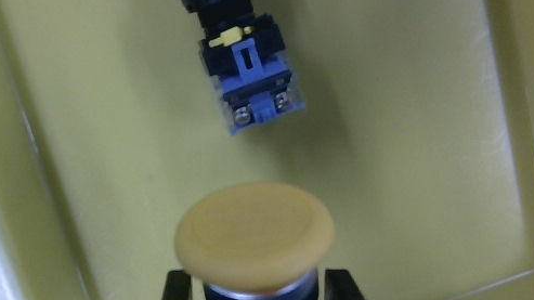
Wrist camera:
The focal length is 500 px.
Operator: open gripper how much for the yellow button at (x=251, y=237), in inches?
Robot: 1.7
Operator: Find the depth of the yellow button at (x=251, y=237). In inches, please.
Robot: 5.3
